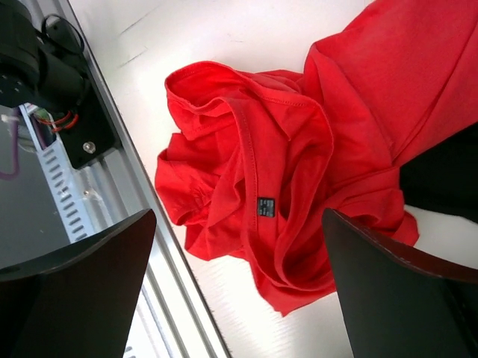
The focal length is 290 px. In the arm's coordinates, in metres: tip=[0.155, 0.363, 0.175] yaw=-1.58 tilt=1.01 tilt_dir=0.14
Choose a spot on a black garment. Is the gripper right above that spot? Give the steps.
Black garment: pixel (438, 182)
Where the gripper would land: (264, 216)
Gap right in the picture ≈ 0.149 m
Gap up in the picture ≈ 0.029 m
Picture right, in the arm's axes = (cos(yaw), sin(yaw)) = (cos(-1.58), sin(-1.58)) = (-0.009, -1.000)
Picture up, in the arm's axes = (-sin(yaw), cos(yaw)) = (1.000, -0.009)
Move = gap right × picture right + gap up × picture up = 0.149 × (-0.009, -1.000) + 0.029 × (1.000, -0.009) = (0.028, -0.149) m
Goal = tip + move = (0.155, 0.363) + (0.028, -0.149) = (0.183, 0.214) m
Length of the move = √(0.028² + (-0.149)²) = 0.152 m
Lined up (within 0.02 m)? 0.152 ≥ 0.02, so no
